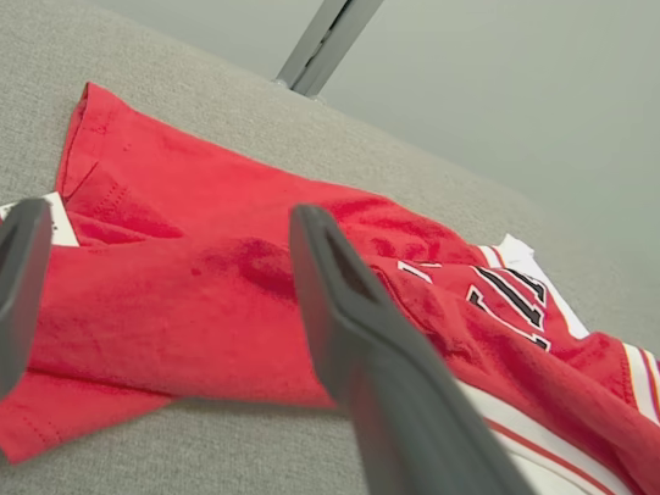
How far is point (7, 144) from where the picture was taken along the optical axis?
10.29 inches

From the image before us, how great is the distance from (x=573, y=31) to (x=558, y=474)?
82.9 cm

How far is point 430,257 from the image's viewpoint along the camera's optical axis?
0.40 metres

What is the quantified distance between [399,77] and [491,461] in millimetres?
955

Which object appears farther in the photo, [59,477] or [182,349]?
[182,349]

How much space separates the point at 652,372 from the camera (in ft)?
1.29

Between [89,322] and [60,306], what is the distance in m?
0.01

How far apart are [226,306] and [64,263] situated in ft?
0.22

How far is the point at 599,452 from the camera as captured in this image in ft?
1.12

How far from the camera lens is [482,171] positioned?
1133 millimetres

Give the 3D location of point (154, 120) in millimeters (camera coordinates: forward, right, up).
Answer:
(339, -101, 76)

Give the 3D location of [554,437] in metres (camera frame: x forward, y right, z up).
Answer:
(0.333, 0.102, -0.089)

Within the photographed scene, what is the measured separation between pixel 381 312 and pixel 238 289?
0.541 ft

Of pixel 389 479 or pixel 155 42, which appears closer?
pixel 389 479

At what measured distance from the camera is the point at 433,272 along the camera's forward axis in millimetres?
337

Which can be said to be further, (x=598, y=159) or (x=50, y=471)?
(x=598, y=159)

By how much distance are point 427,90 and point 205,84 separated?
628 millimetres

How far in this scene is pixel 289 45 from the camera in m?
0.90

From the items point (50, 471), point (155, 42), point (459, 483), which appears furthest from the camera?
point (155, 42)

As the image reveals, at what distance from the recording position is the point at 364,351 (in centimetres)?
8.5

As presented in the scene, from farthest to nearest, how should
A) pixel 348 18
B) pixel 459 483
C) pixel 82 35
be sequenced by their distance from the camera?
pixel 348 18 → pixel 82 35 → pixel 459 483

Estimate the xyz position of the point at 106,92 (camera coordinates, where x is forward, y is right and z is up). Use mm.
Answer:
(314, -123, 88)

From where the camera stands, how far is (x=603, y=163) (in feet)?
3.84
